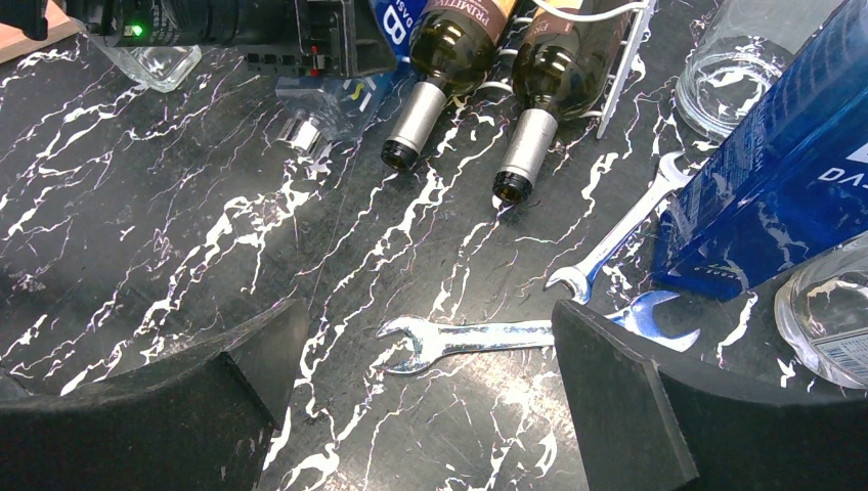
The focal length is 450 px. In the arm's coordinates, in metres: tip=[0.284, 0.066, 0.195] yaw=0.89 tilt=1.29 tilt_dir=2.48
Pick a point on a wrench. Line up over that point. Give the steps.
Wrench: at (576, 275)
Going straight down, the gripper lands at: (447, 380)
Gap right in the image ≈ 0.099 m
Gap up in the image ≈ 0.074 m
Image right, in the arm's axes = (cos(yaw), sin(yaw)) = (cos(0.89), sin(0.89)) = (0.629, 0.777)
Image up, in the arm's axes = (-sin(yaw), cos(yaw)) = (-0.777, 0.629)
Move = gap right · image right + gap up · image up = 0.099 · (0.629, 0.777) + 0.074 · (-0.777, 0.629) = (0.005, 0.123) m
Target = tip + move = (0.284, 0.066) + (0.005, 0.123) = (0.289, 0.189) m
Length of the move = √(0.005² + 0.123²) = 0.123 m
Lined up before the move (within 0.02 m)? 0.123 ≥ 0.02, so no
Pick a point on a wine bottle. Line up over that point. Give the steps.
Wine bottle: at (568, 53)
Going straight down, the gripper lands at: (447, 380)
Gap right in the image ≈ 0.097 m
Gap up in the image ≈ 0.223 m
Image right, in the arm's axes = (cos(yaw), sin(yaw)) = (cos(0.89), sin(0.89)) = (0.629, 0.777)
Image up, in the arm's axes = (-sin(yaw), cos(yaw)) = (-0.777, 0.629)
Move = gap right · image right + gap up · image up = 0.097 · (0.629, 0.777) + 0.223 · (-0.777, 0.629) = (-0.112, 0.216) m
Target = tip + move = (0.284, 0.066) + (-0.112, 0.216) = (0.172, 0.282) m
Length of the move = √((-0.112)² + 0.216²) = 0.243 m
Lined up before the move (within 0.02 m)? 0.243 ≥ 0.02, so no
